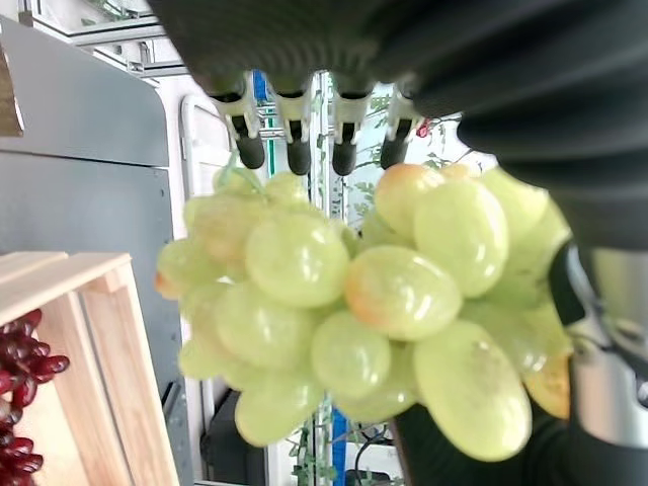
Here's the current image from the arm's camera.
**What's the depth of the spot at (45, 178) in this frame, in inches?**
About 15.3 inches

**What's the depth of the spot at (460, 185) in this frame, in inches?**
About 3.7 inches

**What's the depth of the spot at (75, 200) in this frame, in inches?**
About 16.9 inches

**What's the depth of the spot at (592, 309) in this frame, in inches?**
About 3.6 inches

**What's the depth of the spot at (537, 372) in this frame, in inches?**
About 4.0 inches

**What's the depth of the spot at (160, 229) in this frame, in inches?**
About 23.2 inches

